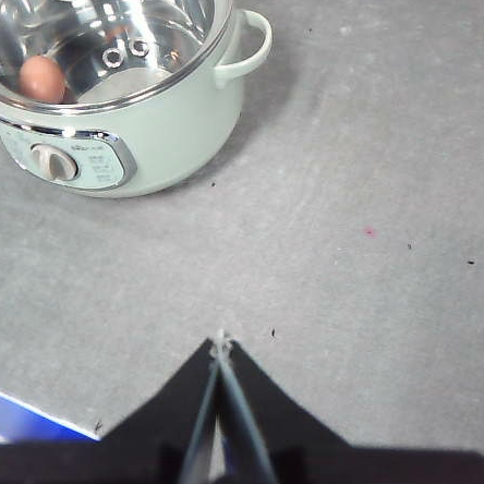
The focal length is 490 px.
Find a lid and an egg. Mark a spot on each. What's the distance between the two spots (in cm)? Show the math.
Lid: pixel (103, 37), depth ≈ 50.2 cm
Egg: pixel (43, 76), depth ≈ 45.3 cm
Gap across the image ≈ 7.2 cm
Depth gap = 50.2 - 45.3 = 4.9 cm
Total distance = √(gap across the image² + depth gap²) = √(7.2² + 4.9²) = 8.7 cm
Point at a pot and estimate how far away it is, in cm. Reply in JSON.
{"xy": [152, 125], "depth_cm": 39.3}
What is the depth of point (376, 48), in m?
0.555
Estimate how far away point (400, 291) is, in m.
0.426
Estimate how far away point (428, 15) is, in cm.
57.2
